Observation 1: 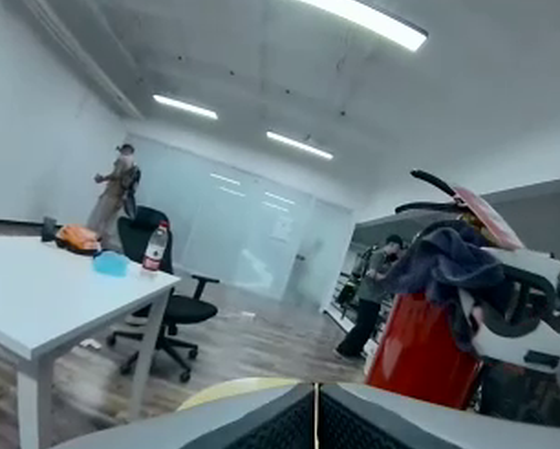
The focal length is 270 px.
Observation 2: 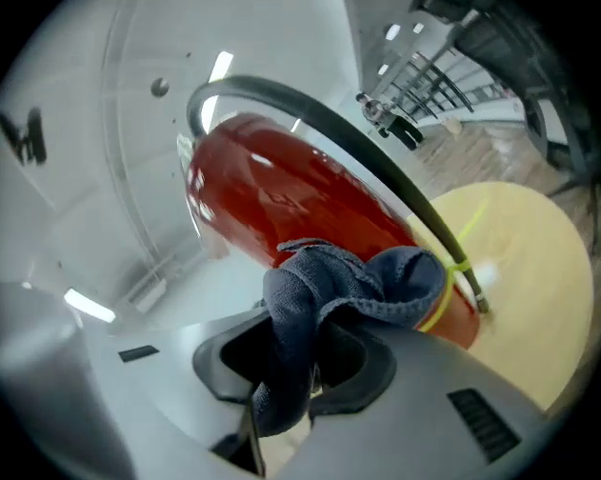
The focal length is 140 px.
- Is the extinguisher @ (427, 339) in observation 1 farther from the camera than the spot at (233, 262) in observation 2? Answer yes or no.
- No.
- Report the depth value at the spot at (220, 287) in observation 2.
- 376 cm.
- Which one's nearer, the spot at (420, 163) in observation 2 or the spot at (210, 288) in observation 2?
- The spot at (420, 163) in observation 2.
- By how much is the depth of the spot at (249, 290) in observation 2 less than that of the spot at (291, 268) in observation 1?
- 124 cm.
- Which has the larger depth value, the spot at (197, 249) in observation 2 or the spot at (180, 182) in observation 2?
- The spot at (197, 249) in observation 2.
